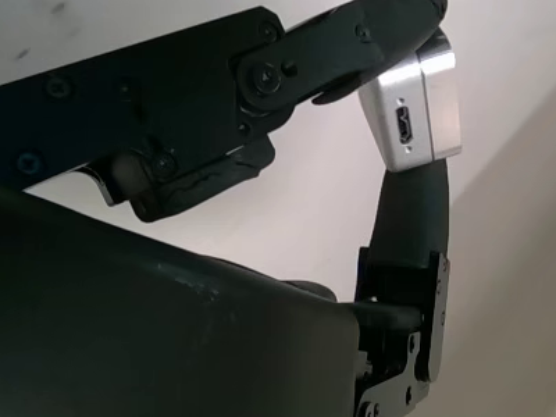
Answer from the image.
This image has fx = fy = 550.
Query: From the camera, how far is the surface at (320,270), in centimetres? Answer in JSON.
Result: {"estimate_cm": 52.3}
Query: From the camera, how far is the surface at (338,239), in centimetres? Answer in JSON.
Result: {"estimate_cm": 50.7}
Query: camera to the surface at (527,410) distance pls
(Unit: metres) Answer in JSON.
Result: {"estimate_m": 0.706}
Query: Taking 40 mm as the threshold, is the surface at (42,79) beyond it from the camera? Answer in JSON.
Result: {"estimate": true}
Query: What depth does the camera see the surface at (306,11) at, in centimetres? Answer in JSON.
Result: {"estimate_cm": 27.6}
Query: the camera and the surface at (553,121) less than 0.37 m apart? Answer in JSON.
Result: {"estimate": false}
